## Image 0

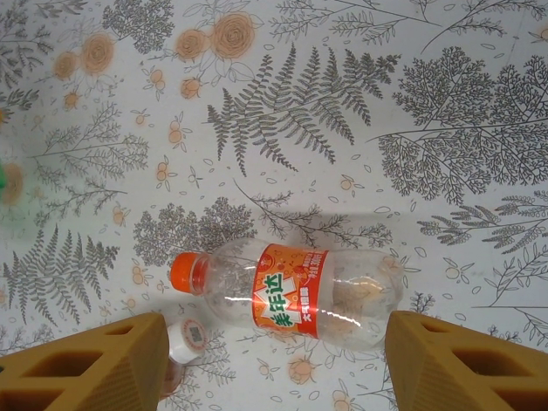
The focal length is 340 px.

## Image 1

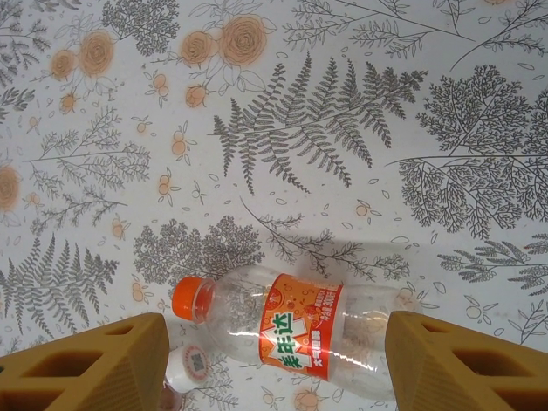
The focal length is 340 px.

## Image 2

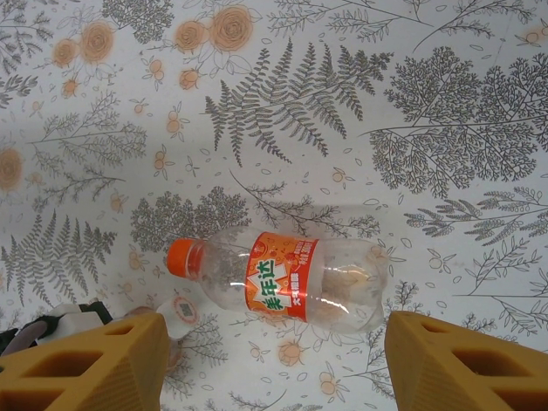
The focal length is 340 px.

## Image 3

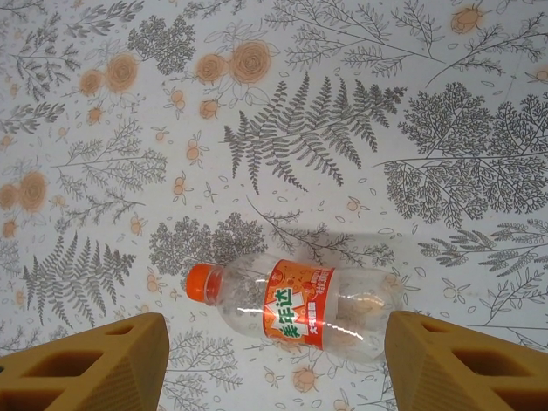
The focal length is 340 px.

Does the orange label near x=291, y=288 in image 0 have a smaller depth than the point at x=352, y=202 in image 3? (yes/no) yes
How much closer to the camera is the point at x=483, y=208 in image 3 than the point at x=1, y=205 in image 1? 111 millimetres
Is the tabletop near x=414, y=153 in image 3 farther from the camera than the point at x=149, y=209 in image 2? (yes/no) no
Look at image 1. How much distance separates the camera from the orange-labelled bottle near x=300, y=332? about 191 millimetres
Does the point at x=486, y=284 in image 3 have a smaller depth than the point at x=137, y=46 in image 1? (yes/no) yes
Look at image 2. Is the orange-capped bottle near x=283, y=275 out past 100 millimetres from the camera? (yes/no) yes
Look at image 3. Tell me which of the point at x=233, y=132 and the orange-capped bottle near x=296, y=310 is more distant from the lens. the point at x=233, y=132
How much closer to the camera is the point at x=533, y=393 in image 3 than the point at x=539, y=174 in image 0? 159 millimetres
